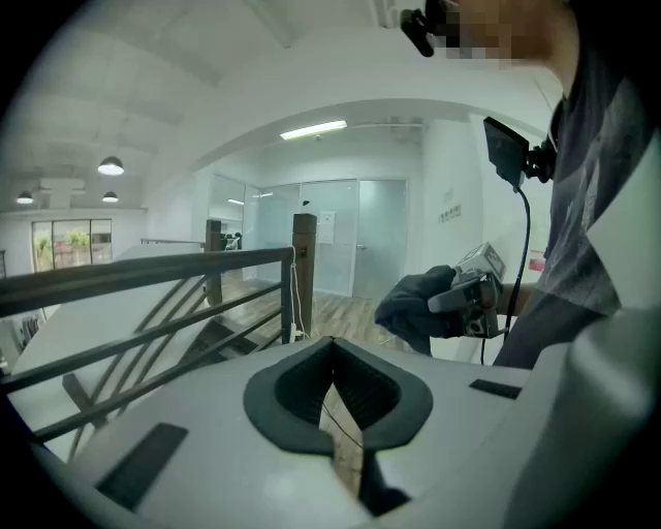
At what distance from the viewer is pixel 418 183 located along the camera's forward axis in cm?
241.7

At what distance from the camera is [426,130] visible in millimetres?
1876

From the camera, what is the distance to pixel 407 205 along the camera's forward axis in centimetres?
252.9

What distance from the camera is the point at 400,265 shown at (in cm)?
269.5

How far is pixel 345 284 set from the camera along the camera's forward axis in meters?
3.041

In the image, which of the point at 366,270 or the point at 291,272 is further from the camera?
the point at 366,270

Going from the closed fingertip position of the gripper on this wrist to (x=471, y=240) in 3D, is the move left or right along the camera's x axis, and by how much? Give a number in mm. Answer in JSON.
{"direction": "right", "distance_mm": 989}

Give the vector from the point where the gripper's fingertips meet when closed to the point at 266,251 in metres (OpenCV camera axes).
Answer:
(-0.334, -0.115, 0.642)

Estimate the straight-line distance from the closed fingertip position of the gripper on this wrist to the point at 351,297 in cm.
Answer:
299.7

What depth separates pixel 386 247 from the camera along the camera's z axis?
9.032 feet

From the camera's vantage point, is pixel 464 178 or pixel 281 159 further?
pixel 281 159

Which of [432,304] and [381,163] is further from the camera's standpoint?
[381,163]

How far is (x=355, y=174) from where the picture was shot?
107.49 inches

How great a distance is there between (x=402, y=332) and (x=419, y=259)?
270.3cm

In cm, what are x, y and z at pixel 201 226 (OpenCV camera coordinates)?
(-240.9, -69.0, 237.2)

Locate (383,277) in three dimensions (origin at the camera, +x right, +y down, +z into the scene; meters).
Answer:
(0.973, 0.255, 2.819)

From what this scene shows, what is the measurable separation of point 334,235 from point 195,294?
2449mm

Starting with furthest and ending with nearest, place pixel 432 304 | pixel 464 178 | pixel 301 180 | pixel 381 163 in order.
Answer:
pixel 301 180, pixel 381 163, pixel 464 178, pixel 432 304

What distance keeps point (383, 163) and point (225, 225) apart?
3389 millimetres

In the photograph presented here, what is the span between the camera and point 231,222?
117.91 inches

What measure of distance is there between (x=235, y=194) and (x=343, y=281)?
2.984 m

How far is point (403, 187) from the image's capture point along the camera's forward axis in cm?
254.5

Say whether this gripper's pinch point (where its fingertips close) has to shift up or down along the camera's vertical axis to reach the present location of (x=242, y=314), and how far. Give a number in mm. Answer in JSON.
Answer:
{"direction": "down", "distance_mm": 647}

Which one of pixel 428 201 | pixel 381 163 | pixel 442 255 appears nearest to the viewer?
pixel 442 255

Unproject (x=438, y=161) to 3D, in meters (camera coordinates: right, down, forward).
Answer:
(1.353, -1.295, 1.535)

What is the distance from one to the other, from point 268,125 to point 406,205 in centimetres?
243.2

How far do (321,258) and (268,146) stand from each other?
2.883 metres
